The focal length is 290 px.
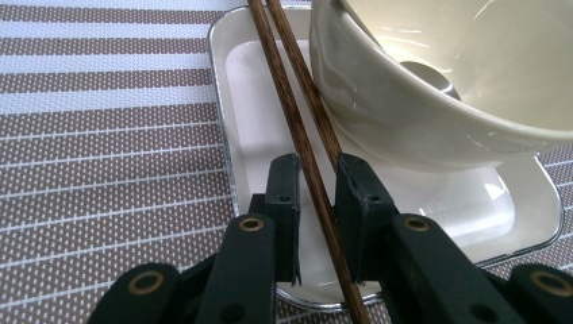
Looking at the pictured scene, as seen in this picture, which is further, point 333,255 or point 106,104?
point 106,104

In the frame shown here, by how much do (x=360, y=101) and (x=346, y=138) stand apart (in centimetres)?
4.5

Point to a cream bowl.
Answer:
[438,81]

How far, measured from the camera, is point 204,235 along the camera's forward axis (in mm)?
115

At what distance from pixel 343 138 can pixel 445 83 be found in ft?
0.226

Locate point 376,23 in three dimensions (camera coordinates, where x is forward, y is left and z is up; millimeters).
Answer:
(154, -47, 73)

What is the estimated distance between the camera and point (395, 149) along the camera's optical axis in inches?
4.42

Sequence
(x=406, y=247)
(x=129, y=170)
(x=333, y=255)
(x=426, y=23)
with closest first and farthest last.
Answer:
1. (x=406, y=247)
2. (x=333, y=255)
3. (x=129, y=170)
4. (x=426, y=23)

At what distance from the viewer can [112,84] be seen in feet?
0.454

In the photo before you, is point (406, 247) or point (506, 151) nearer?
point (406, 247)

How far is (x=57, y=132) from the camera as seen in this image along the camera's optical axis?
0.400ft

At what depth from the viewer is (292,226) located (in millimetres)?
75

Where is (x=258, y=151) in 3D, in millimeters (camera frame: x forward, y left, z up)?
(135, 13, 5)

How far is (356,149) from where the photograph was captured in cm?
14.5

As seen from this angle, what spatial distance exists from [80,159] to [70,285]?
49 millimetres

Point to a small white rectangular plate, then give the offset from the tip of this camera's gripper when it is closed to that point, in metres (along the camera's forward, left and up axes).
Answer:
(262, 135), offset (0.026, 0.021, 0.020)

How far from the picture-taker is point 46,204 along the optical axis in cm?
10.8

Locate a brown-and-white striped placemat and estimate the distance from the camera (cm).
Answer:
(102, 135), 12.5 cm

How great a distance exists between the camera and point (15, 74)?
0.429 ft

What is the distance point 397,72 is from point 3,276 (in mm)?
139
